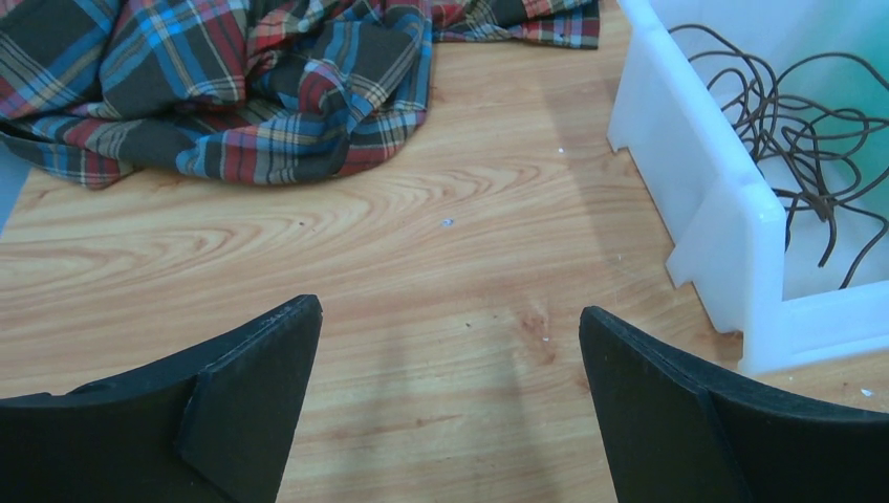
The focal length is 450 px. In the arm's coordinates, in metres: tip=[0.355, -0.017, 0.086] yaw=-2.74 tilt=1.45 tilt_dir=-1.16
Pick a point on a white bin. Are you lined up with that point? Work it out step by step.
White bin: pixel (806, 322)
Where the gripper would land if lowered straight down: (471, 380)
Offset right in the picture: about 0.127 m
Offset up in the picture: about 0.006 m
Picture right, in the arm's axes = (cos(yaw), sin(yaw)) = (cos(-2.74), sin(-2.74)) = (-0.920, -0.391)
Picture up, in the arm's axes = (-sin(yaw), cos(yaw)) = (0.391, -0.920)
Move = offset right * picture right + offset up * picture up = 0.127 * (-0.920, -0.391) + 0.006 * (0.391, -0.920) = (-0.114, -0.055) m
Target = tip + move = (0.355, -0.017) + (-0.114, -0.055) = (0.241, -0.072) m
Length of the move = sqrt((-0.114)^2 + (-0.055)^2) = 0.127 m
Lined up (within 0.02 m)? 0.127 >= 0.02, so no
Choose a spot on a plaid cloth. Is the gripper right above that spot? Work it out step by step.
Plaid cloth: pixel (134, 72)
Where the gripper would land if lowered straight down: (471, 380)
Offset right in the picture: about -0.202 m
Offset up in the picture: about 0.177 m
Picture right, in the arm's axes = (cos(yaw), sin(yaw)) = (cos(-2.74), sin(-2.74)) = (-0.920, -0.391)
Picture up, in the arm's axes = (-sin(yaw), cos(yaw)) = (0.391, -0.920)
Move = offset right * picture right + offset up * picture up = -0.202 * (-0.920, -0.391) + 0.177 * (0.391, -0.920) = (0.255, -0.084) m
Target = tip + move = (0.355, -0.017) + (0.255, -0.084) = (0.610, -0.101) m
Length of the move = sqrt(0.255^2 + (-0.084)^2) = 0.268 m
Lined up (within 0.02 m)? 0.268 >= 0.02, so no
